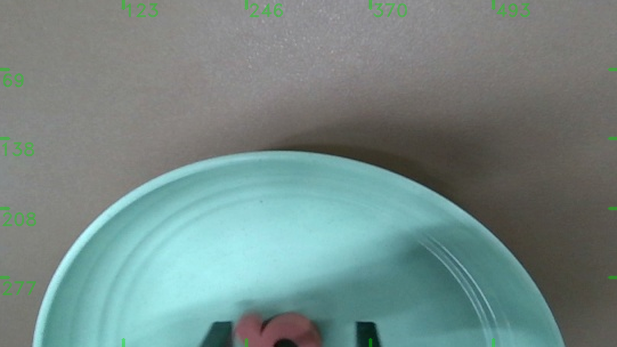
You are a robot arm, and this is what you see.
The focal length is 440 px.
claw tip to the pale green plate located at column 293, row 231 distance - 43 millimeters
